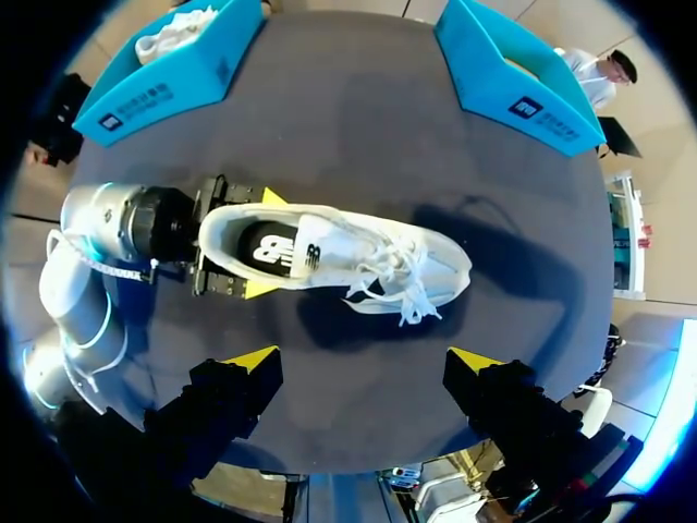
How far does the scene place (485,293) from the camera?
314 millimetres

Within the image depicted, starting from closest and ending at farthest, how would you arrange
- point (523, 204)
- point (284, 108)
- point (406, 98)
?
1. point (284, 108)
2. point (406, 98)
3. point (523, 204)

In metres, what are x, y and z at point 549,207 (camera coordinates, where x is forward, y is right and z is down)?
(0.340, 0.375, -0.123)

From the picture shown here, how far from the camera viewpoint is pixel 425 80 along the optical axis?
0.298 metres

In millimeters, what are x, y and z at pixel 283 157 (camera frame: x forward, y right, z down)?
(268, -108, -148)

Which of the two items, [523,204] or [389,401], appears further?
[523,204]

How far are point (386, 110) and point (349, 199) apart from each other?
6.36 inches

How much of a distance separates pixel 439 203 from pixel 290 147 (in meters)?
0.220

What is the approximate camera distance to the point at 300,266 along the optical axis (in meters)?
0.179

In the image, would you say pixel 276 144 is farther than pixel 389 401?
No

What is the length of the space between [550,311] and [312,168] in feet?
1.632

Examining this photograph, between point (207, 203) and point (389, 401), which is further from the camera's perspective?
point (389, 401)

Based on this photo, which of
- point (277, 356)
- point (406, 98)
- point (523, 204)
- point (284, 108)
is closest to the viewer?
point (277, 356)

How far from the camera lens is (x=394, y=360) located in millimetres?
294

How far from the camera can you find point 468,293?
0.309 metres

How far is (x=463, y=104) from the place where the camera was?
0.299 meters

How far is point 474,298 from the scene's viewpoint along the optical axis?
31.1 cm

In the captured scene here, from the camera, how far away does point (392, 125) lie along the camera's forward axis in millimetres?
290

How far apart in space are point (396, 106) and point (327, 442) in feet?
1.765

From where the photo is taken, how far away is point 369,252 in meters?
0.192

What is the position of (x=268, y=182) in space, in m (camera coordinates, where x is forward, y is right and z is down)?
(0.266, -0.125, -0.112)

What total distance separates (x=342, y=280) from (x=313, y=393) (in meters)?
0.193

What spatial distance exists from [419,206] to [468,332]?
0.199 metres
